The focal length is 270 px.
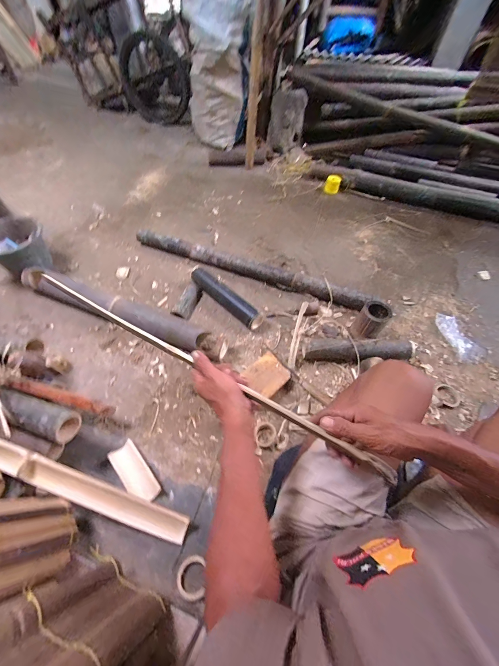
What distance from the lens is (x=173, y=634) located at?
18.73 inches

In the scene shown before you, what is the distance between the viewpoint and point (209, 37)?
4.715 ft

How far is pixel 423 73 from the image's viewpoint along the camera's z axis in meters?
1.589

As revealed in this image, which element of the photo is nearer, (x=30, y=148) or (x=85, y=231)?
(x=85, y=231)

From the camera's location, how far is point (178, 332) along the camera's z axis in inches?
34.68

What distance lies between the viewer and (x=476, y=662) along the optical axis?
0.389 ft

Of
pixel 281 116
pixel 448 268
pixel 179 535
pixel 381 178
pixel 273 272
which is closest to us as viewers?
pixel 179 535

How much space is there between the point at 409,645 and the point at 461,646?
0.023 m

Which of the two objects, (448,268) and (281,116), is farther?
(281,116)

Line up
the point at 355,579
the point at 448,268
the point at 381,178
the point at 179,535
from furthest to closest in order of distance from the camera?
the point at 381,178
the point at 448,268
the point at 179,535
the point at 355,579

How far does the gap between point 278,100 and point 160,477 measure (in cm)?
217.3

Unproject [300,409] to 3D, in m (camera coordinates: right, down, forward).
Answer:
(0.153, 0.230, 0.806)

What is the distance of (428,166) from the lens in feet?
5.411

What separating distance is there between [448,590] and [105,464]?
0.746 metres

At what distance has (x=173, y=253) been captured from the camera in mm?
1205

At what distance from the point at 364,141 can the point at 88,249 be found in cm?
180.4

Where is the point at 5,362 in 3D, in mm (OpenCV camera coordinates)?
(-657, 78, 722)

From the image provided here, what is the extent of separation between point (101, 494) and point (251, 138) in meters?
2.093

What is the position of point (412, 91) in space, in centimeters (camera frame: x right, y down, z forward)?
(99.7, -147.1, 163.4)

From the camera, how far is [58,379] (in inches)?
31.88

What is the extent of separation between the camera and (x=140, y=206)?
1.422 m

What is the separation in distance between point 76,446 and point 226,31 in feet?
6.639

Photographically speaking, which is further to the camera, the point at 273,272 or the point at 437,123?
the point at 437,123
